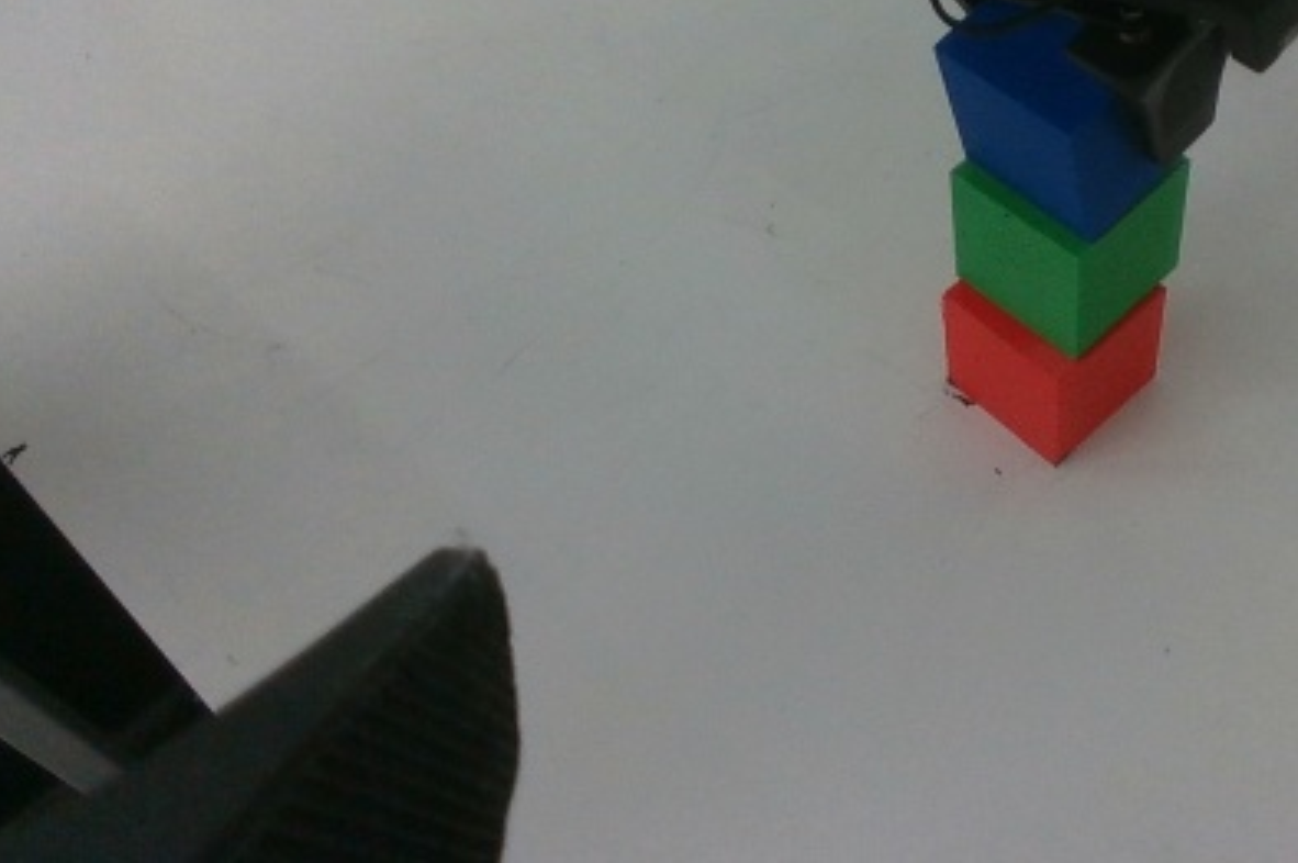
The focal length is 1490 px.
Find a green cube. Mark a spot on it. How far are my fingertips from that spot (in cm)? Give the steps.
Where the fingertips would meet: pixel (952, 679), depth: about 11.9 cm
Green cube: pixel (1062, 281), depth: about 41.6 cm
Forward = object depth - fingertip depth = 41.6 - 11.9 = 29.7 cm
Right of the fingertips: about 4.9 cm
Down from the fingertips: about -3.1 cm
Straight-line distance = sqrt(forward^2 + right^2 + down^2) = sqrt(29.7^2 + 4.9^2 + (-3.1)^2) = 30.3 cm
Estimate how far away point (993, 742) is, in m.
0.427
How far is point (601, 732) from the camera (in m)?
0.437
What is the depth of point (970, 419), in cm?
49.4
